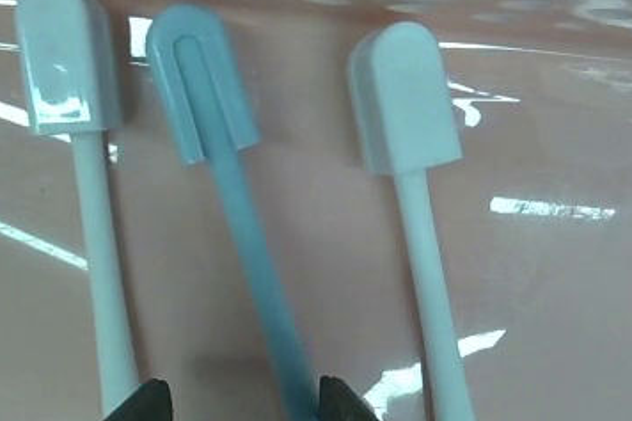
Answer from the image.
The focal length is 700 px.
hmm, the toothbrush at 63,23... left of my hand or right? Left.
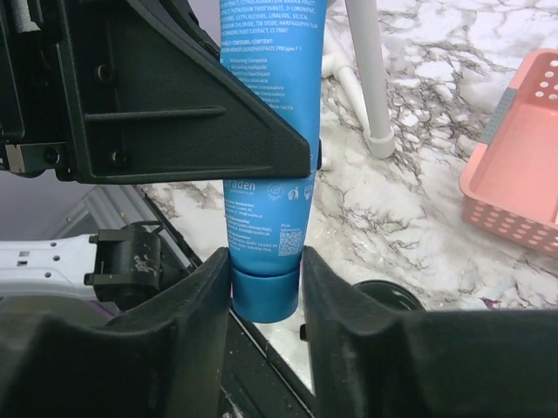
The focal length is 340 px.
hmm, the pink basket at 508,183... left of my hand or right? Right.
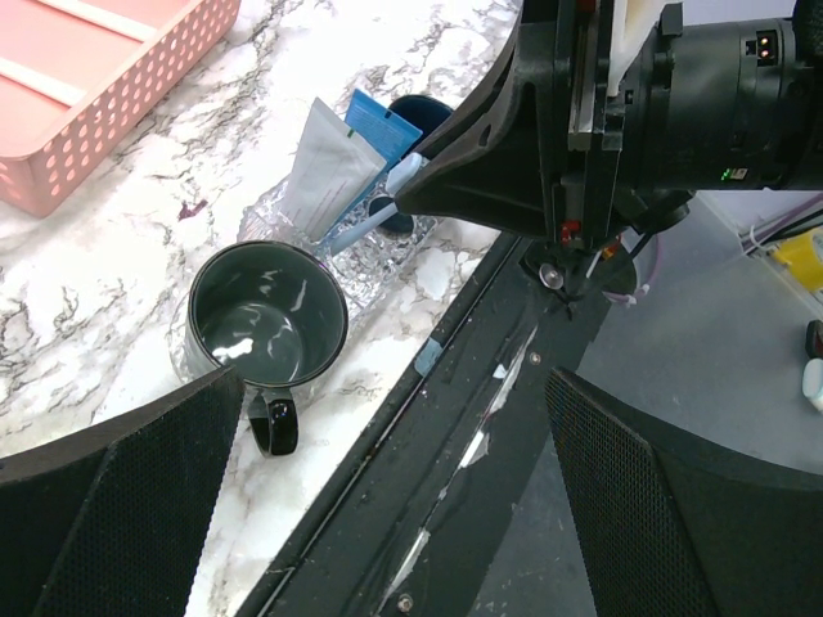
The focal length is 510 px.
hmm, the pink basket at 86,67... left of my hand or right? Left.
